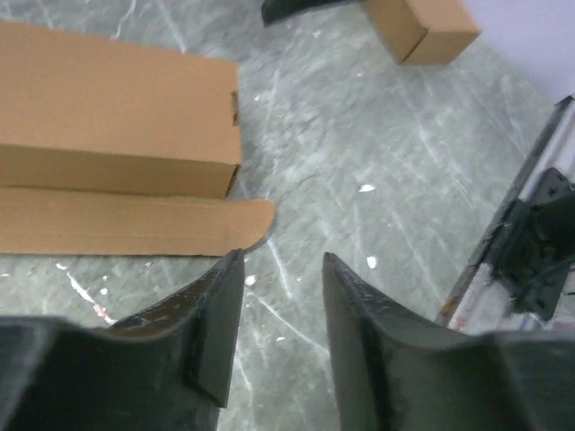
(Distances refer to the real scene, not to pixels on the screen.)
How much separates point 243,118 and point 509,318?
0.305m

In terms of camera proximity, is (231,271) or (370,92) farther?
(370,92)

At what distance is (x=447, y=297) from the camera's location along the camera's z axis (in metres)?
0.309

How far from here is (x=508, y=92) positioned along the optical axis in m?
0.482

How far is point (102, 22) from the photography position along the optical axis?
305 mm

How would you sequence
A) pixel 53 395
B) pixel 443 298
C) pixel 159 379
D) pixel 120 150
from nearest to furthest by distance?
pixel 53 395, pixel 159 379, pixel 120 150, pixel 443 298

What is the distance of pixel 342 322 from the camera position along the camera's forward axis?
0.104 m

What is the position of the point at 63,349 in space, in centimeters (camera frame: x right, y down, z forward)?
(-2.4, 1.4, 3.8)

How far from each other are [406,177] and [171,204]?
22.7 cm

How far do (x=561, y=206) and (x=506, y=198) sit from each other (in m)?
0.051

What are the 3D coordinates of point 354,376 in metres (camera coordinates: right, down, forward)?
(0.017, 0.041, 0.090)

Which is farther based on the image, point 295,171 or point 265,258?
point 295,171

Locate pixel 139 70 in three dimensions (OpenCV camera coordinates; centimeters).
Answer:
(-9.9, -9.9, 23.5)

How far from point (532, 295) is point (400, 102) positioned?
237 millimetres

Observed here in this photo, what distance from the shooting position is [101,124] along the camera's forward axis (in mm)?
210

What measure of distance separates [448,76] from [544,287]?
0.276m

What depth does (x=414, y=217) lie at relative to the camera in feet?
1.092

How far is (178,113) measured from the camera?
0.231 meters

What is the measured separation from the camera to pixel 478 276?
1.083 feet

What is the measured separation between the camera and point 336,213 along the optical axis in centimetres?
30.5

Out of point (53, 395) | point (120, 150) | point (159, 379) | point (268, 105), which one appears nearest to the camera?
point (53, 395)

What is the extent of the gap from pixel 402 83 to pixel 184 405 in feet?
1.370

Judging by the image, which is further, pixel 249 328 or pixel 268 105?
pixel 268 105
